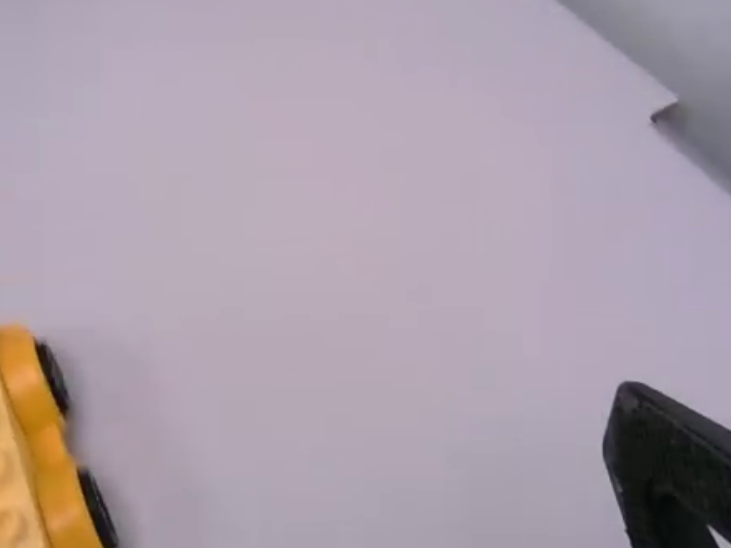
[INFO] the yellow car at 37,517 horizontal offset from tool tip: Left: 6.8 centimetres
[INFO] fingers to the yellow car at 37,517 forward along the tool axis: 4.7 centimetres
